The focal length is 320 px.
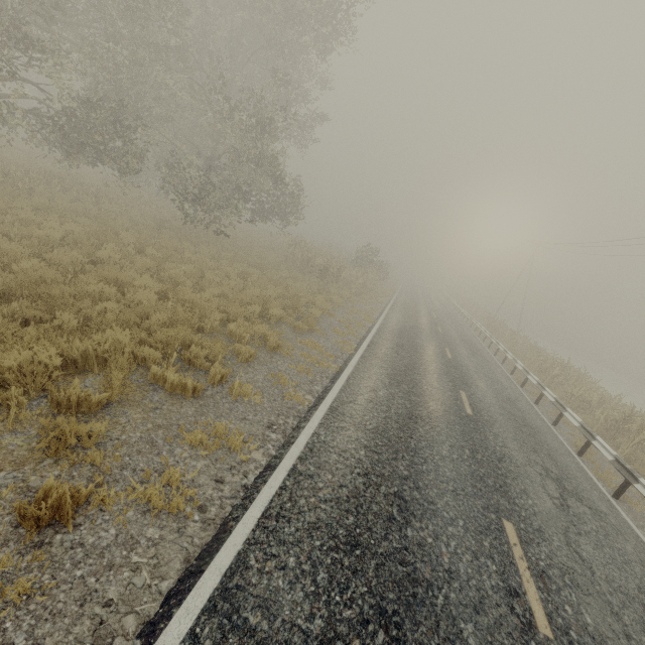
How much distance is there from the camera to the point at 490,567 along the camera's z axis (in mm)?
4355

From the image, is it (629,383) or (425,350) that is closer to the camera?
(425,350)

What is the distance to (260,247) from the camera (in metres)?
22.8

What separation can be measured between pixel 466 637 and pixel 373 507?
5.23 feet

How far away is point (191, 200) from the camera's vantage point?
16.6 meters

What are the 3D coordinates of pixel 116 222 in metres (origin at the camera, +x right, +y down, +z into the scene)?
(-8.36, -4.07, 13.09)

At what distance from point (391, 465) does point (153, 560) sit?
12.5 ft

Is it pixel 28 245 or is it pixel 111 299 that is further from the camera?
pixel 28 245

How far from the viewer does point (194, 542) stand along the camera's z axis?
3432 millimetres

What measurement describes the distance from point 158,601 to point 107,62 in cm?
2090

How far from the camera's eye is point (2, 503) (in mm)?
3115

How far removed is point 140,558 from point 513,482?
6.83 meters

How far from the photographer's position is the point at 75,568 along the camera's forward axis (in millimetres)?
2873

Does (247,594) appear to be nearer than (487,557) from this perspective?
Yes

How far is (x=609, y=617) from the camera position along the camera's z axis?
4387 millimetres

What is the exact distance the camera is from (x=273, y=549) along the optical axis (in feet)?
11.6

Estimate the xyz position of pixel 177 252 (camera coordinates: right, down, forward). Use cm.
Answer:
(-625, -303, 1394)

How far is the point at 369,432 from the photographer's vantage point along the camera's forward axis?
6402mm

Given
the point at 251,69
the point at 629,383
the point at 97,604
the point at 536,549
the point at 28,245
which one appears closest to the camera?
the point at 97,604

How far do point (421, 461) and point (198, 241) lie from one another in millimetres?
15278

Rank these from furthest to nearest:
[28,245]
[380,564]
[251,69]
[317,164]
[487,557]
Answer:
[317,164] → [251,69] → [28,245] → [487,557] → [380,564]

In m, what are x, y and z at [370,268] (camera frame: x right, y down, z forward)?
(4.39, -4.95, 29.58)
